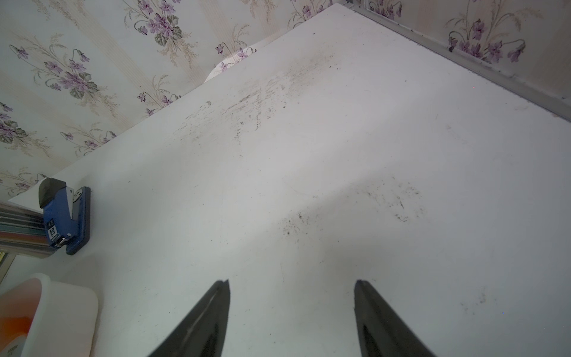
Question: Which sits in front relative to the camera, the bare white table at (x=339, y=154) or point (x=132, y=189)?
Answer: bare white table at (x=339, y=154)

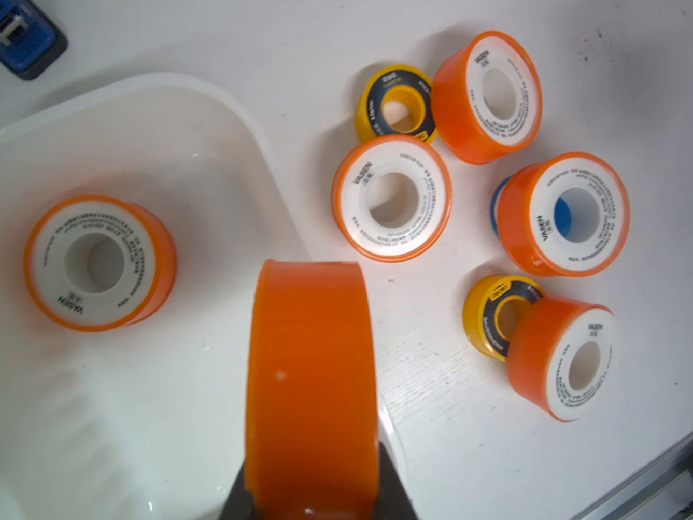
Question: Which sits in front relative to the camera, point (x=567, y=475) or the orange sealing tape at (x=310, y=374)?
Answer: orange sealing tape at (x=310, y=374)

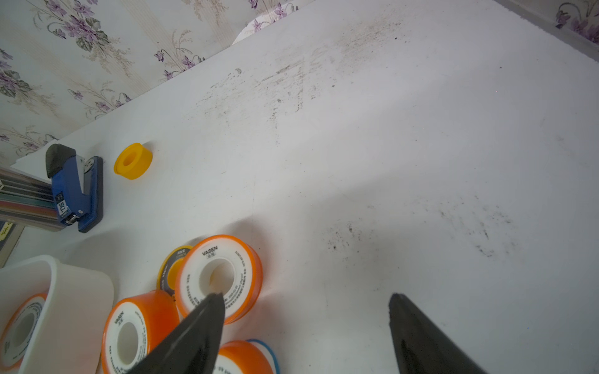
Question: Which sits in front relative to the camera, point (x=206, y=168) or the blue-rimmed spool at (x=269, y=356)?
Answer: blue-rimmed spool at (x=269, y=356)

